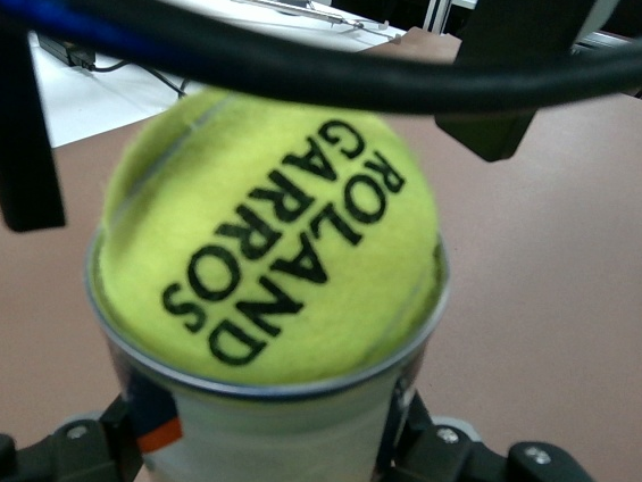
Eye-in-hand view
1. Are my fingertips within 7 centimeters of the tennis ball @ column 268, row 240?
No
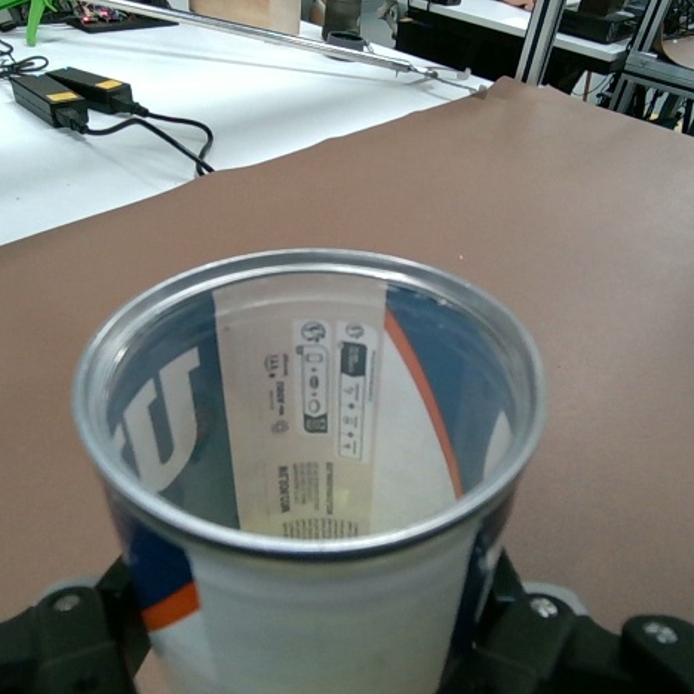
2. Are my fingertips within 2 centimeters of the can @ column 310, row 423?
No
